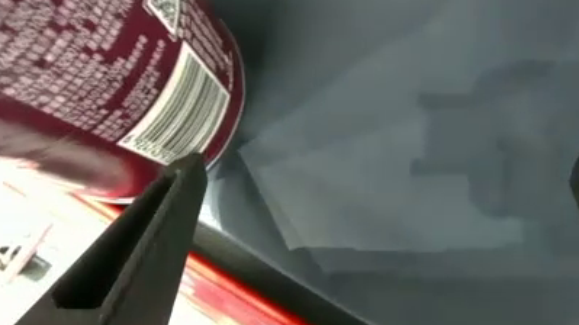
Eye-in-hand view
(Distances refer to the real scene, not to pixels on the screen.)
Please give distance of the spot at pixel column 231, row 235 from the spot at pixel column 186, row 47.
0.057m
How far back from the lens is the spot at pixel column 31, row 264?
1.117m
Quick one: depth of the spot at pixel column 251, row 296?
0.140m
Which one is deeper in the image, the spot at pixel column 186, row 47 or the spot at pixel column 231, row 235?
the spot at pixel column 231, row 235
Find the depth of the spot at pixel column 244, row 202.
0.144m
